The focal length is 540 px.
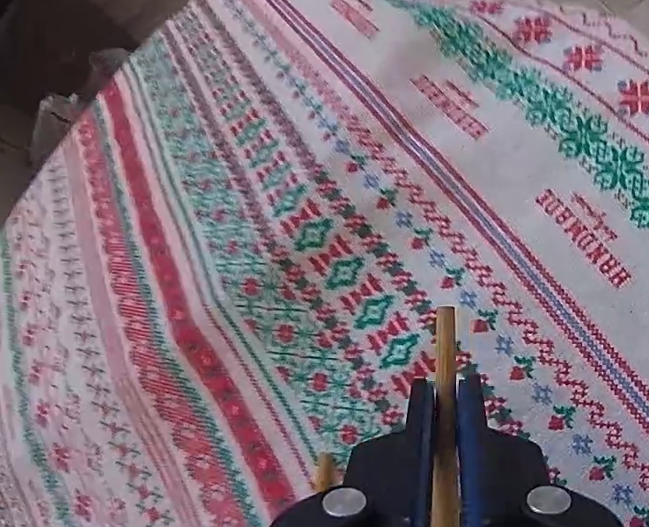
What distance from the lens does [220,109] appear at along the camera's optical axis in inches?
10.12

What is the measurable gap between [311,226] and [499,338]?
0.079 m

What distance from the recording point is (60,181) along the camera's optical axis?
339 mm

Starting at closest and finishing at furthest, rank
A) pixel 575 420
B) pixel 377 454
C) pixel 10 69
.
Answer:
pixel 377 454
pixel 575 420
pixel 10 69

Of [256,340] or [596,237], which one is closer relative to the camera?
[596,237]

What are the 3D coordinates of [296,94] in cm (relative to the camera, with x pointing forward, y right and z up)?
(23.1, -1.4, 7.3)

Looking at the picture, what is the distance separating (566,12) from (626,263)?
0.365ft

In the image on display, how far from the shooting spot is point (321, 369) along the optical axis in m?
0.189

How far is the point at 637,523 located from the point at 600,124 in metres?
0.126

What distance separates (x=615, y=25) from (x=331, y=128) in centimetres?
11.7

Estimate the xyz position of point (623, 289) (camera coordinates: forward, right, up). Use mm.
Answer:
(139, 85, -8)

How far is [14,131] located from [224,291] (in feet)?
2.616

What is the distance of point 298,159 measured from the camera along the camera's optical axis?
0.693 ft

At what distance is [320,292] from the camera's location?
0.637 feet

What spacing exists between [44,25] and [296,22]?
64.6cm

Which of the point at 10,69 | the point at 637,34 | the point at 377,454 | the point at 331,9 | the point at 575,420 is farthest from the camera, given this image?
the point at 10,69

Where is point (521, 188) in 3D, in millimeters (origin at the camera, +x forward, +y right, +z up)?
(167, 63, 25)

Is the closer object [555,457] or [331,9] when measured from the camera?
[555,457]

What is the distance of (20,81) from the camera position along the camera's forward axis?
2.376 feet

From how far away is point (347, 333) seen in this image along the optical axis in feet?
0.615

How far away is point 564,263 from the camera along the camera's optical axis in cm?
15.2

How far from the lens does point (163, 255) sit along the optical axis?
0.246 metres
